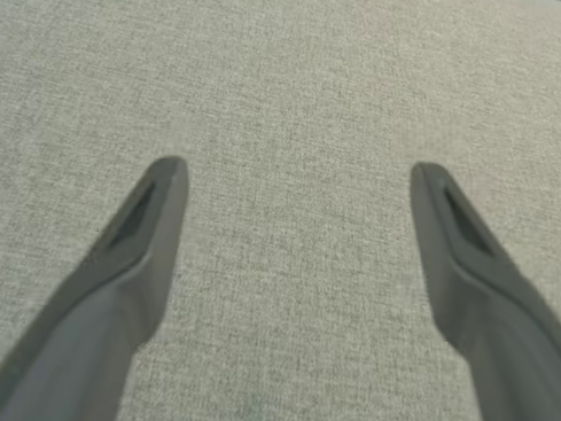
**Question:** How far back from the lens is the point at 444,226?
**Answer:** 3.7 inches

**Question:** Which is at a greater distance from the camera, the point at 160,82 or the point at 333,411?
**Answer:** the point at 160,82

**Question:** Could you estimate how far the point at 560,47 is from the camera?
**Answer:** 12.8 inches

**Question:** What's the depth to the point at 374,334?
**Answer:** 7.3 inches

